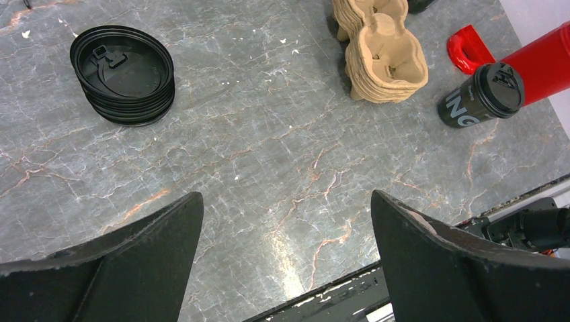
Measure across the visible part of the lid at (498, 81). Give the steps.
Actual size ≈ 8.1 cm
Opposite edges: (484, 67), (522, 105)
Size in pixels = sqrt((522 - 484)^2 + (105 - 67)^2) = 54 px
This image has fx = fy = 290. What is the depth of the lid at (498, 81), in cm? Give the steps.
Depth = focal length * actual size / size in pixels = 290 * 8.1 / 54 = 43.5 cm
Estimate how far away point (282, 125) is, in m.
0.41
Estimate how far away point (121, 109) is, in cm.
29.2
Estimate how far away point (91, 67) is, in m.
0.29
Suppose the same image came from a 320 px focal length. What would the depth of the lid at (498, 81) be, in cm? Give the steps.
Depth = focal length * actual size / size in pixels = 320 * 8.1 / 54 = 48.0 cm
